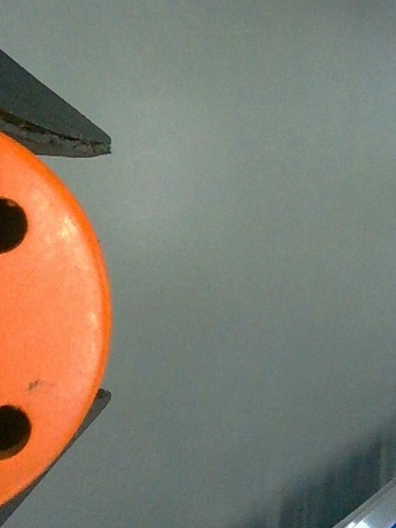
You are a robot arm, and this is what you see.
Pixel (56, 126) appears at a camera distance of 0.064m.
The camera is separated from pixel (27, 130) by 0.098m.
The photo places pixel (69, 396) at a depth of 0.066m.
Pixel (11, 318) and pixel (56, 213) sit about 0.013m from each other.
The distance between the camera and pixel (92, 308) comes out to 0.066m.
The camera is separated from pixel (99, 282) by 0.066m.
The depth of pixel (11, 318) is 0.062m.
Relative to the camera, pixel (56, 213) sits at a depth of 0.064m.
